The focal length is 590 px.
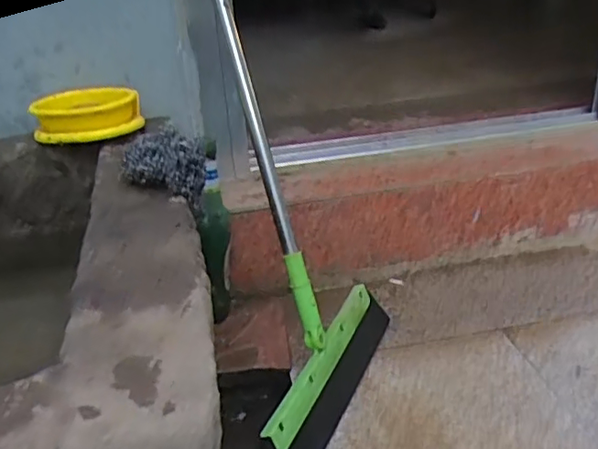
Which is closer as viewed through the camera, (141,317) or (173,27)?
(141,317)

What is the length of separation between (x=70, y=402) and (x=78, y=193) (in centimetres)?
43.0

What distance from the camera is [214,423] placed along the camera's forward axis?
311 mm

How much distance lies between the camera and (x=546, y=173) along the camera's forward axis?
3.012 ft

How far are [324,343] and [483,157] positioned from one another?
469mm

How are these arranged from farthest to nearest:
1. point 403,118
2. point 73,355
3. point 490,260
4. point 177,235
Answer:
point 403,118, point 490,260, point 177,235, point 73,355

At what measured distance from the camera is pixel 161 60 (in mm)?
764

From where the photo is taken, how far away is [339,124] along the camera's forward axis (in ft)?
4.141

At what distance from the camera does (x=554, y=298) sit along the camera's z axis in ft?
2.834

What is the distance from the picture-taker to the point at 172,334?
357 millimetres

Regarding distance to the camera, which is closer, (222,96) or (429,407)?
(429,407)

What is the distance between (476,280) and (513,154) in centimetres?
23.4

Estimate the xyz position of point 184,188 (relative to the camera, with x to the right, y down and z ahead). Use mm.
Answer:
(-100, -32, 521)

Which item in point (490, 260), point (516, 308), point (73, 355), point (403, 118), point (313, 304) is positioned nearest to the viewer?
point (73, 355)

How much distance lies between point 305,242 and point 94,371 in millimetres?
566

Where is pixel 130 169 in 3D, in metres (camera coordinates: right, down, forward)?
(-0.151, -0.050, 0.534)

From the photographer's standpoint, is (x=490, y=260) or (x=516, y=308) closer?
(x=516, y=308)

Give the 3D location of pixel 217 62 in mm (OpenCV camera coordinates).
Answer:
(-116, -230, 844)

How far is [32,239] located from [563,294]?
724mm

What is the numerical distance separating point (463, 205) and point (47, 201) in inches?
23.34

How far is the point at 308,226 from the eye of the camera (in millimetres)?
871

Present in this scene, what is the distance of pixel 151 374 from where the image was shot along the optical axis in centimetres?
32.6

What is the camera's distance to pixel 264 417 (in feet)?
2.644
